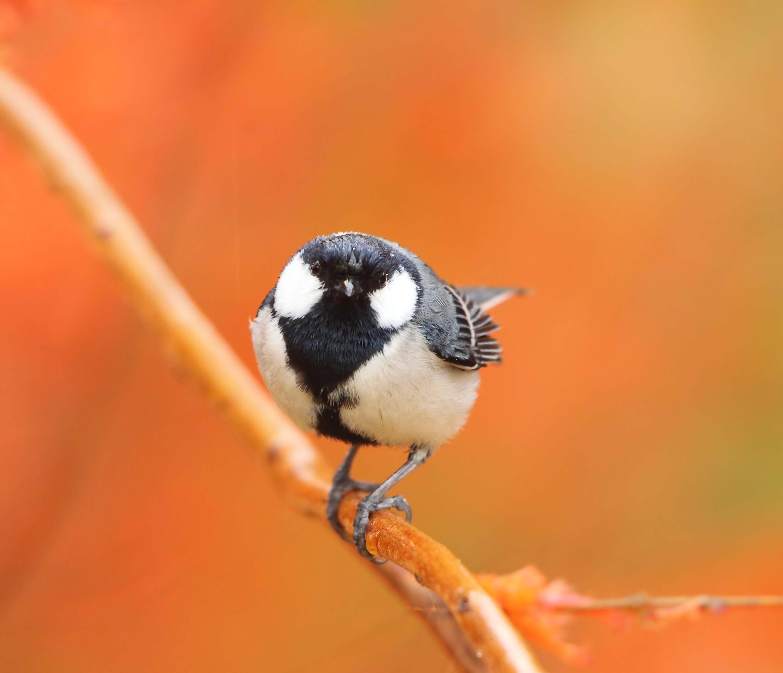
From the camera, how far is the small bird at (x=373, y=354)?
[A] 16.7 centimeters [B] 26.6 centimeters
B
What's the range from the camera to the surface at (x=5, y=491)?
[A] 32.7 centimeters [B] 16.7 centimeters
A
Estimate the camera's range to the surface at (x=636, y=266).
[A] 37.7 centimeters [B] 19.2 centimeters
A
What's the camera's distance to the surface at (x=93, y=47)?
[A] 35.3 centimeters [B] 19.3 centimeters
A
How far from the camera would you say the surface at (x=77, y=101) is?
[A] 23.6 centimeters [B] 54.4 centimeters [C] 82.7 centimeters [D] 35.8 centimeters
D
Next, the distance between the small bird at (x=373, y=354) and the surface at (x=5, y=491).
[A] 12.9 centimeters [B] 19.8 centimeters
A
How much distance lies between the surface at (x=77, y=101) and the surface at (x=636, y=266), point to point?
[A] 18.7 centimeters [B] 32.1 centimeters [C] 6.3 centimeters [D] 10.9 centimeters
A
